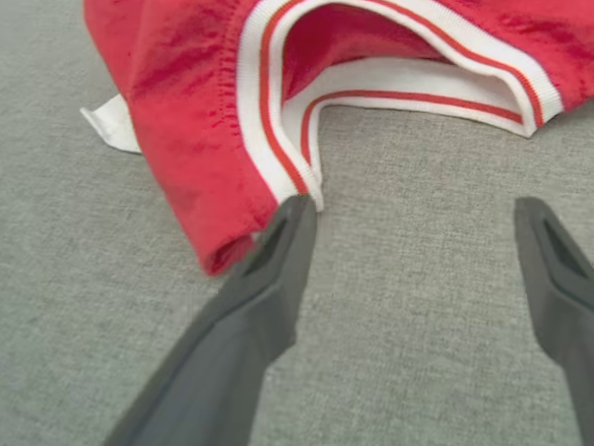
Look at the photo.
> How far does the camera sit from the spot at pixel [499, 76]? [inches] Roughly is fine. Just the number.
7
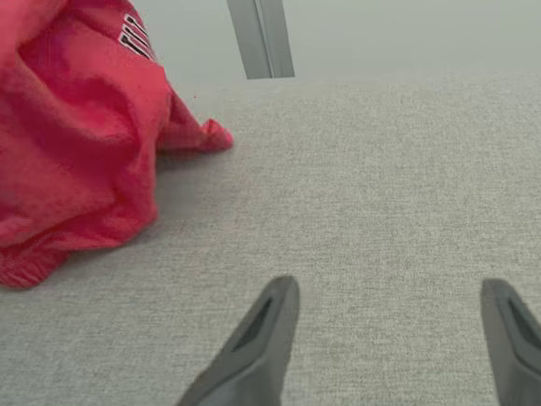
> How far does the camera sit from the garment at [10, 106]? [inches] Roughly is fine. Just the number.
8
